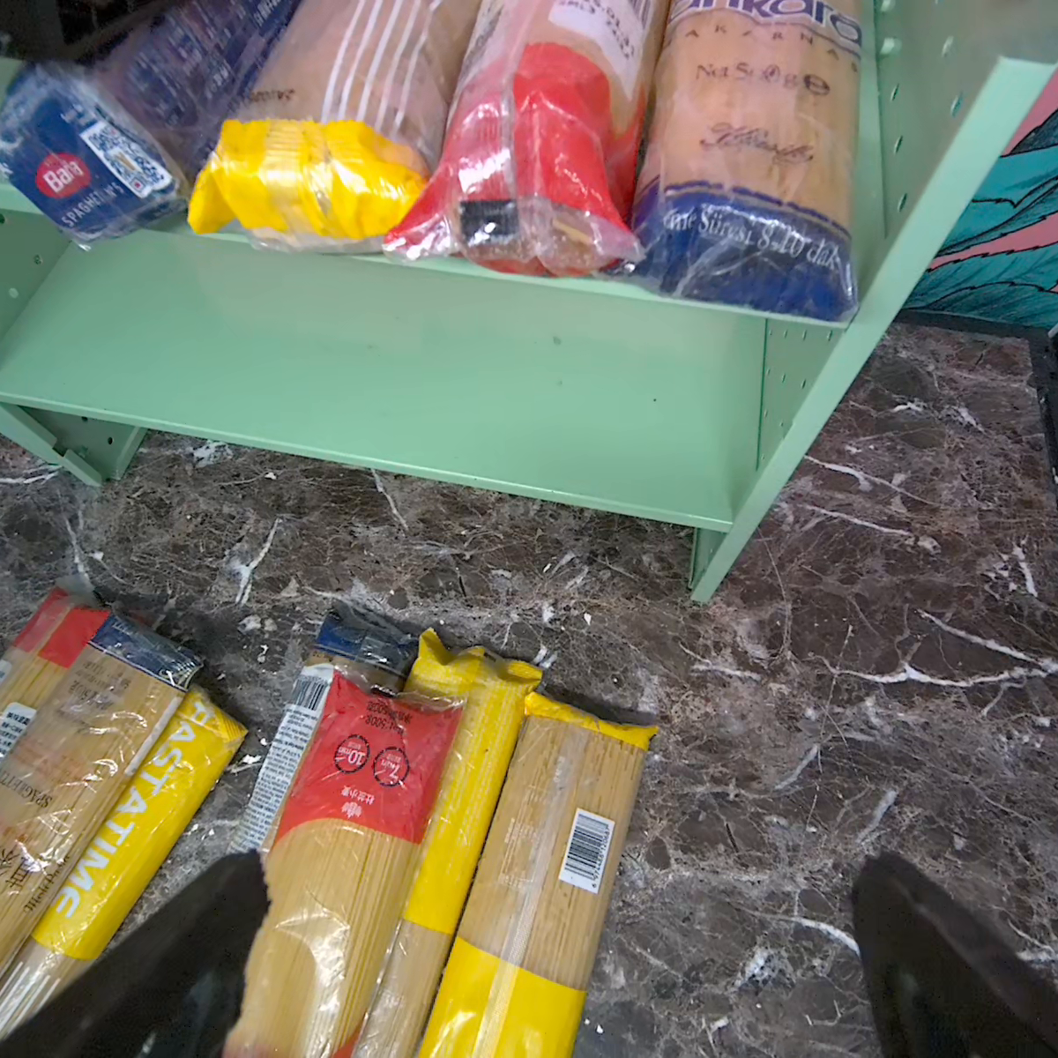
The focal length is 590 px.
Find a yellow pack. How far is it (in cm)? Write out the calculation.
Location: (171, 784)
Edges: (111, 811), (169, 850)
Size in the image = sqrt((169 - 111)^2 + (850 - 811)^2) = 70 px
Physical size: about 4.2 cm
Depth = focal length * physical size / size in the image = 590 * 4.2 / 70 = 35.4 cm
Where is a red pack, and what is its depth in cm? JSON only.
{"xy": [524, 204], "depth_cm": 16.7}
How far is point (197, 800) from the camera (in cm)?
38.8
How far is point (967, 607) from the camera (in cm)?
44.5
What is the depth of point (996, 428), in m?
0.510
